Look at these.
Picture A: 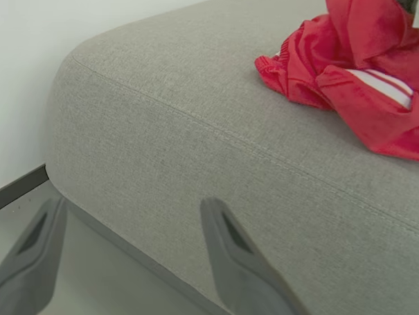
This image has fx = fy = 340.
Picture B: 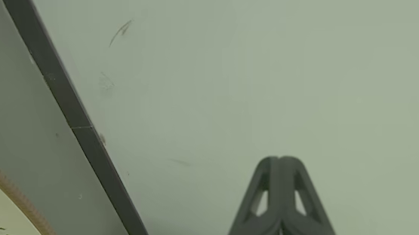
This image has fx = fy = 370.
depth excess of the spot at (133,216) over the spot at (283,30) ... 33.6cm.
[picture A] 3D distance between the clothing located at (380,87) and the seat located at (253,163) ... 12.6cm.
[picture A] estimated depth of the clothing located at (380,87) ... 31.5cm.
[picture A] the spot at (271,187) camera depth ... 34.8cm.
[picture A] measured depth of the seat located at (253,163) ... 35.2cm.
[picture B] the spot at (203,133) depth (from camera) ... 67.9cm.
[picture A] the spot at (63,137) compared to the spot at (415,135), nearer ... The spot at (415,135).
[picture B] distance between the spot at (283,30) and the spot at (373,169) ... 27.8cm.
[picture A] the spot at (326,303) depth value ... 36.0cm.
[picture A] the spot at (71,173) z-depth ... 48.0cm.
